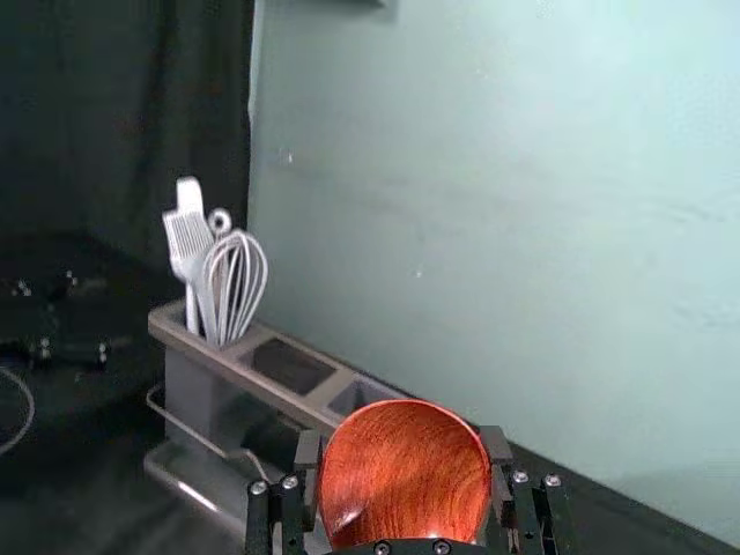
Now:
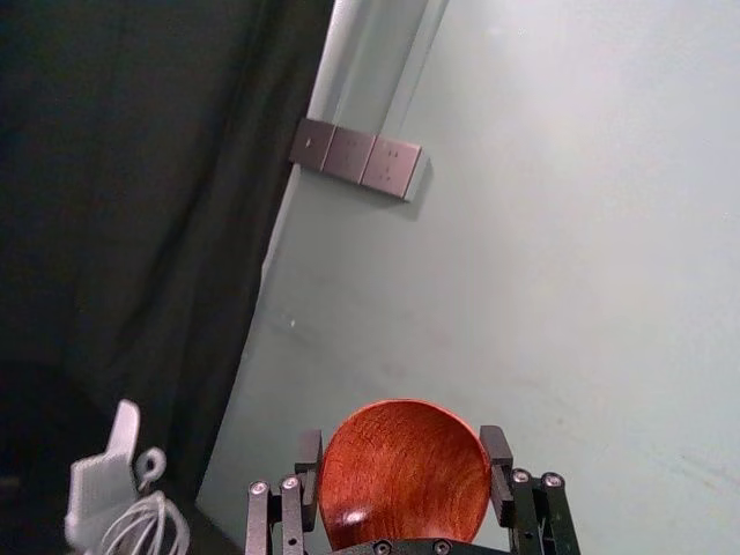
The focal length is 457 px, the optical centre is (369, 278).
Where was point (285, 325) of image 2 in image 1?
[283, 162]
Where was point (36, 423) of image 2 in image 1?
[84, 273]
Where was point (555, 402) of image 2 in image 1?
[545, 178]
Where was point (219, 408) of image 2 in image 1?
hidden
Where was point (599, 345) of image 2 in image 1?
[583, 115]
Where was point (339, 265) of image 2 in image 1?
[325, 88]
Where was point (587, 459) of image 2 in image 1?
[575, 223]
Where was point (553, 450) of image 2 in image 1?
[545, 221]
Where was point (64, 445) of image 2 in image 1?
[116, 285]
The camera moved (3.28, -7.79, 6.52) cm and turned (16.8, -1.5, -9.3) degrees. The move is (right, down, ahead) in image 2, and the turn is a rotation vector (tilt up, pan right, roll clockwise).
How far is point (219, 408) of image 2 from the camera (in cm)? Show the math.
Same point in image 1: hidden, so can't triangulate
Depth by eye ≈ 92.1 cm
